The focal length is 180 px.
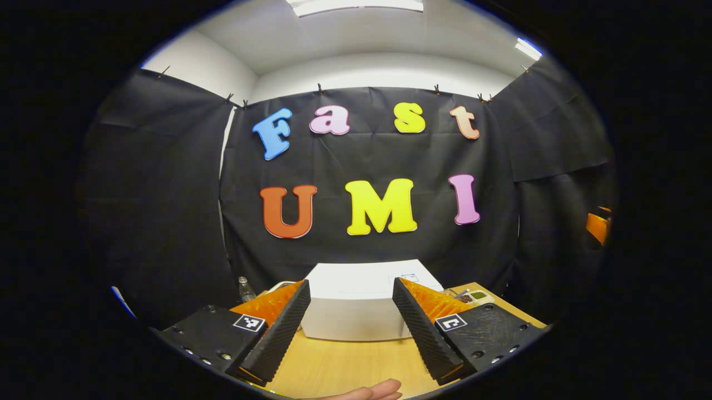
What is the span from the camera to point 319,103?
888mm

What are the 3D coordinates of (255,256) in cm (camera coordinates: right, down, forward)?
(-50.5, 32.3, 78.3)

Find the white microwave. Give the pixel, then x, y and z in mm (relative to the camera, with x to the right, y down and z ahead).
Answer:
[359,300], at (14, 258, 354)

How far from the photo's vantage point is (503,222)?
0.726m

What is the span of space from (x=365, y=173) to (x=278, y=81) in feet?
3.487

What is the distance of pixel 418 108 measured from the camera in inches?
33.60

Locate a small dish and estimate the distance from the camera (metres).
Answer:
(472, 297), 0.518 metres

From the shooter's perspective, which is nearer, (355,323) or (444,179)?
(355,323)

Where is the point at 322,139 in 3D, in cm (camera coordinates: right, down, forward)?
(-15.6, -36.8, 85.3)

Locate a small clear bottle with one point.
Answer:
(243, 288)

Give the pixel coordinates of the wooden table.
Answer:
[345,364]

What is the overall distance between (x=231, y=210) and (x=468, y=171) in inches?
49.69

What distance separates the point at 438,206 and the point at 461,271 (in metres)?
0.427

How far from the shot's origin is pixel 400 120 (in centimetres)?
85.4

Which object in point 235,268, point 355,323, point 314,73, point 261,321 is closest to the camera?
point 261,321

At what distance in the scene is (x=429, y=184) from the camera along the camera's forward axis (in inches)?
31.41

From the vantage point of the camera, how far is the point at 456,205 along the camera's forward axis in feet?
2.520

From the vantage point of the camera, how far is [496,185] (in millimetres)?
758

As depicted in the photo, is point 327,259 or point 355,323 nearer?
point 355,323

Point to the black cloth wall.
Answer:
(166, 194)

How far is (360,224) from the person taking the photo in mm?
812

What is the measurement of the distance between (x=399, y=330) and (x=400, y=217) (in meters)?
0.559
